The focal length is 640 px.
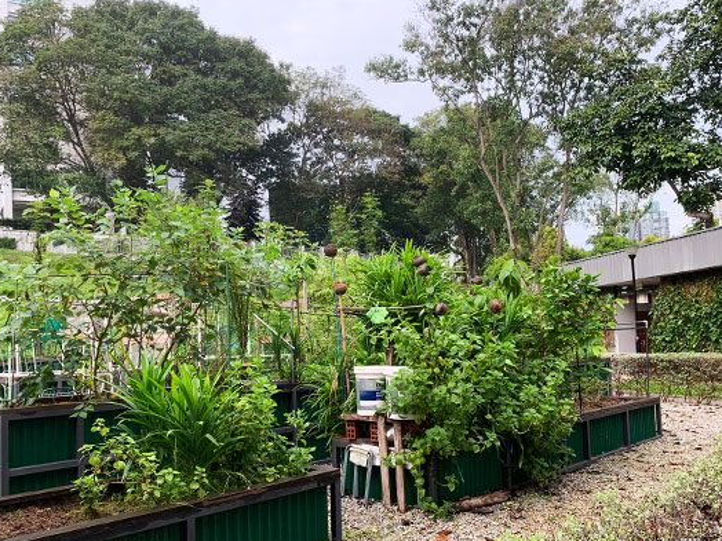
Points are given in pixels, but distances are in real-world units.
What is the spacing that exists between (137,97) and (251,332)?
89.4 ft

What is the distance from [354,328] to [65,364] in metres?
2.40

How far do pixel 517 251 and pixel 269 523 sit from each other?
22.6 metres

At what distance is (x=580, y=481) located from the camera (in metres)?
5.92

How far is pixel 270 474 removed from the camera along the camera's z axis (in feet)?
11.4

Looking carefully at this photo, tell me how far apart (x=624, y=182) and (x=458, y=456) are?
17.0m

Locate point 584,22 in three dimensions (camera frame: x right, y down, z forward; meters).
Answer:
(7.48, -8.29, 21.54)

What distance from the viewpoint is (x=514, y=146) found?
24097 millimetres

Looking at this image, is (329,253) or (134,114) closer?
(329,253)

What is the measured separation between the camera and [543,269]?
591 centimetres

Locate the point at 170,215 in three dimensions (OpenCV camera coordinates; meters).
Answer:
(-1.51, -0.44, 5.05)

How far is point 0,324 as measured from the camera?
6423 mm

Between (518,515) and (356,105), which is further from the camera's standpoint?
(356,105)

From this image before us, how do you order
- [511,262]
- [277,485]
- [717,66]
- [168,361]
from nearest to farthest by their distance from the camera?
[277,485], [168,361], [511,262], [717,66]

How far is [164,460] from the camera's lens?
350cm

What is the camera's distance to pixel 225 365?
4.57 metres

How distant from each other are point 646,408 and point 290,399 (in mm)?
4686

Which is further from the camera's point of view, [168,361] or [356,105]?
[356,105]

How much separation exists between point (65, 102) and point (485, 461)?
1271 inches

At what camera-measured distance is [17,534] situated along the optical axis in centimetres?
277

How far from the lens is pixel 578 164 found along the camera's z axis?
20780mm

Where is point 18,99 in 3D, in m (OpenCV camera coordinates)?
(-16.70, -8.33, 31.06)

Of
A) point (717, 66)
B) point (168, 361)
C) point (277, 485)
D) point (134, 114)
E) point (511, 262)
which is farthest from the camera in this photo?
point (134, 114)
